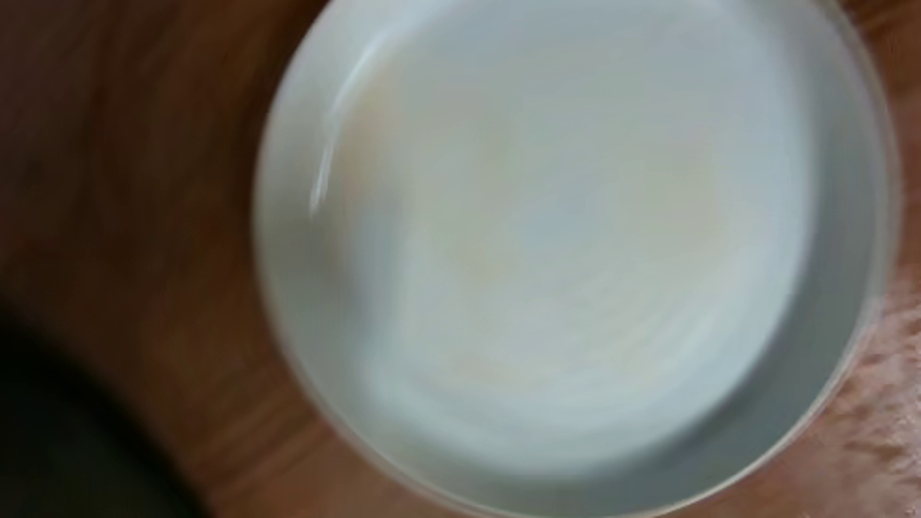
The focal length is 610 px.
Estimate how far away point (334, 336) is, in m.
0.227
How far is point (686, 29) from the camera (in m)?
0.188
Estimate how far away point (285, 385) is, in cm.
24.2
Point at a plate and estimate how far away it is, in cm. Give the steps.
Position in the image: (569, 238)
Edge pixels: (255, 260), (889, 260)
Apparent size = 889 - 255 = 634 px
Real size: about 21.8 cm
Distance from the camera = focal length * real size / apparent size = 610 * 21.8 / 634 = 21.0 cm
